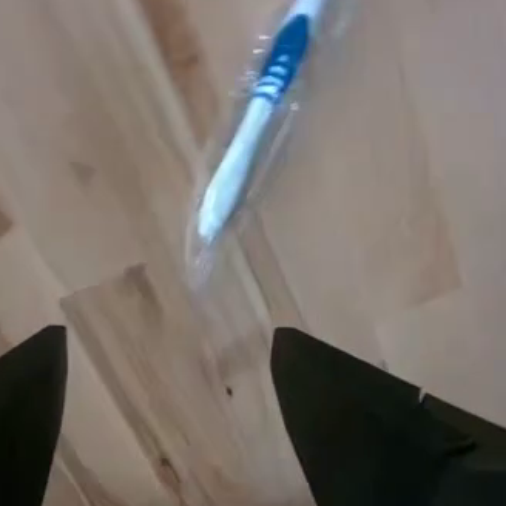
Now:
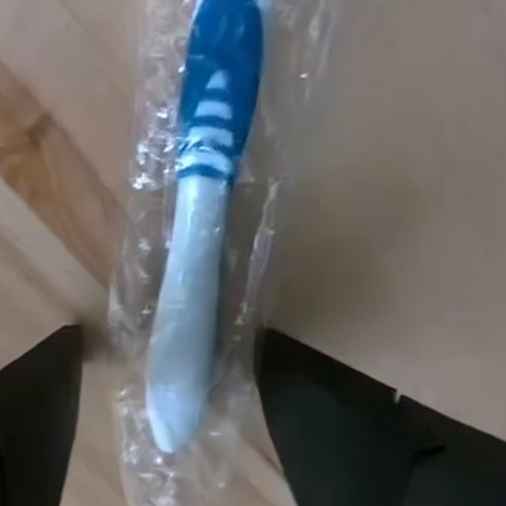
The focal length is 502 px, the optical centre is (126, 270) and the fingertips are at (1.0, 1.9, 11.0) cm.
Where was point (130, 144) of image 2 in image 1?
[235, 73]
